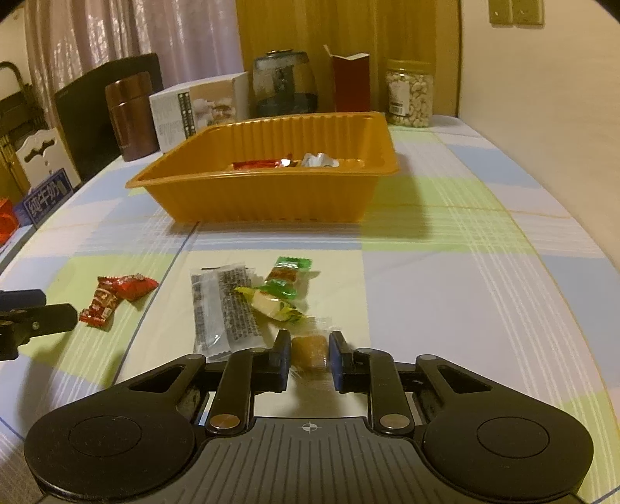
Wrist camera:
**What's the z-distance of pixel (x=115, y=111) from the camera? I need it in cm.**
45.5 cm

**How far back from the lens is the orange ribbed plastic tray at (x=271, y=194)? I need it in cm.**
24.8 cm

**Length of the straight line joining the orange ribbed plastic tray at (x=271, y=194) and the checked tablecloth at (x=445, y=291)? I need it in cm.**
16.5 cm

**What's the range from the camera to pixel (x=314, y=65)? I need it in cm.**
52.6 cm

